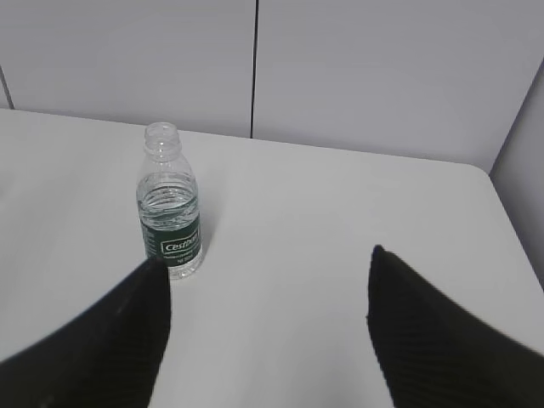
[INFO] the bottle at (171,208) separation from fingertips: 30 cm
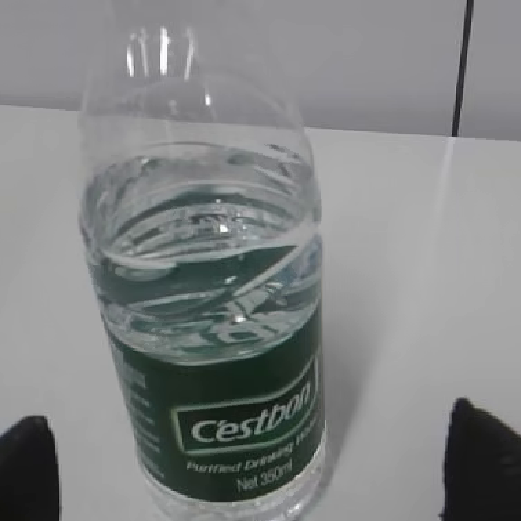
[INFO] the bottle at (214,346) separation from fingertips: 5 cm
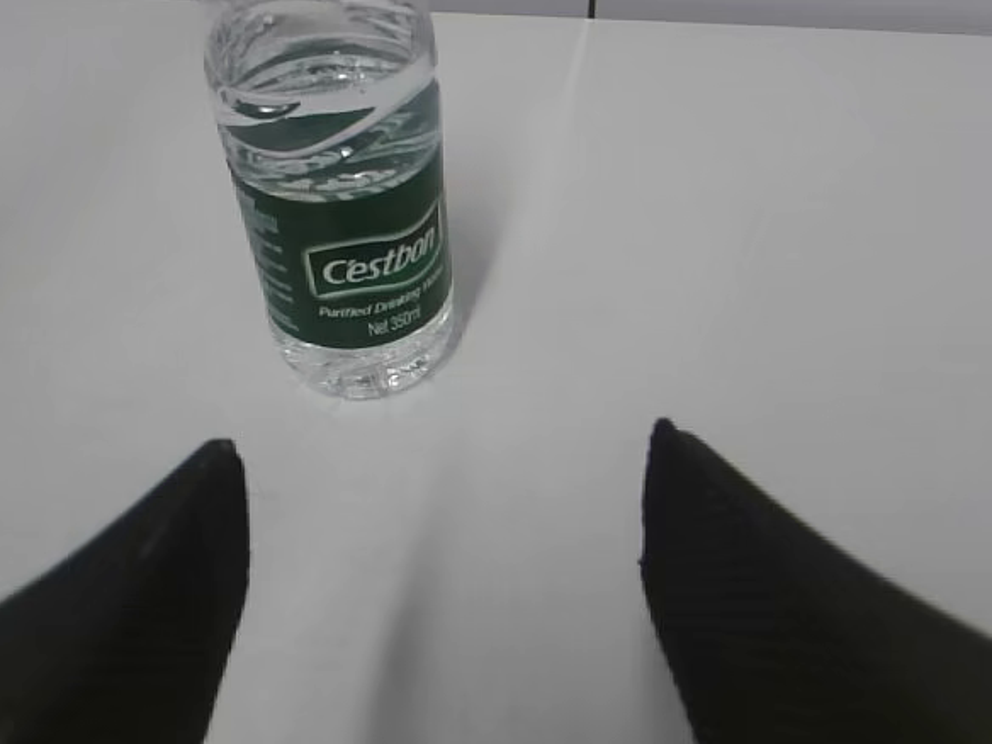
[INFO] the green label at (366,269) separation from fingertips: 12 cm
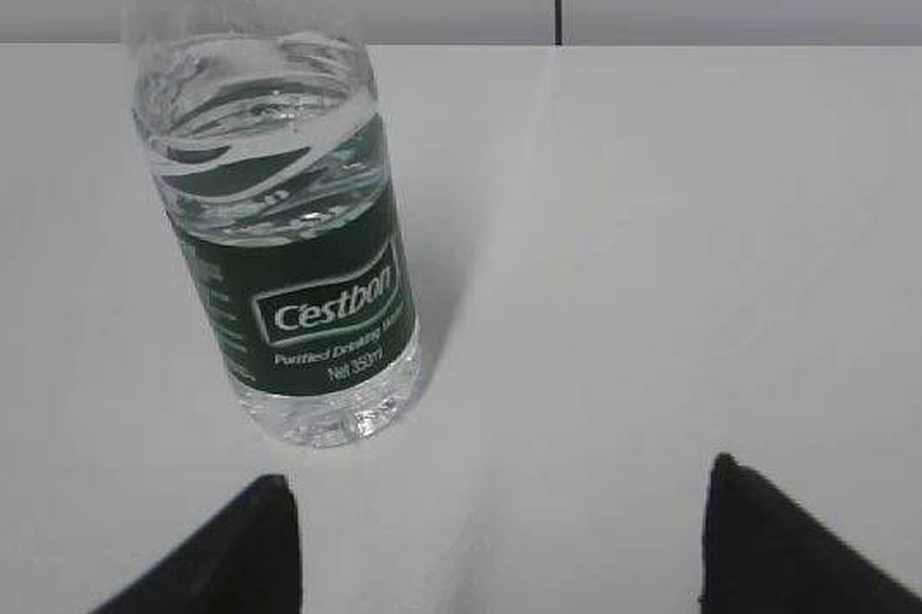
[INFO] the bottle at (282,243) separation from fingertips: 12 cm
